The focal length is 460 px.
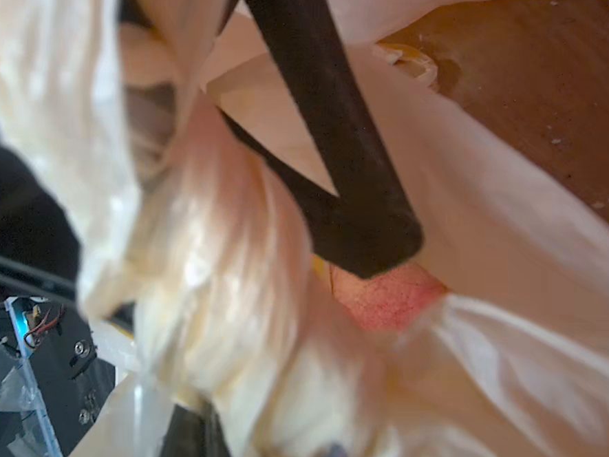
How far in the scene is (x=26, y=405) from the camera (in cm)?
42.3

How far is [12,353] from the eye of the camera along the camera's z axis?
1.441ft

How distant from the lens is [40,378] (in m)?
0.416

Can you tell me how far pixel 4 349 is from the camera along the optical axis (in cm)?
44.5

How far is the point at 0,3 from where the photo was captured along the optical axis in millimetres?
38

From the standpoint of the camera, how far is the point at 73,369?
1.311 feet

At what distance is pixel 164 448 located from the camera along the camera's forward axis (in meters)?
0.079

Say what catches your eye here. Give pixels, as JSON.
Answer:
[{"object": "peach", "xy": [391, 301]}]

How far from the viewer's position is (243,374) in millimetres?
79
